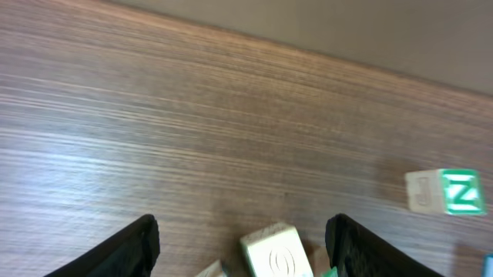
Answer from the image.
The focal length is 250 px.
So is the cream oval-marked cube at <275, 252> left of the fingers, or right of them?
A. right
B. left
A
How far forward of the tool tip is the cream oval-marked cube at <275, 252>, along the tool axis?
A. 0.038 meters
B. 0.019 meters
B
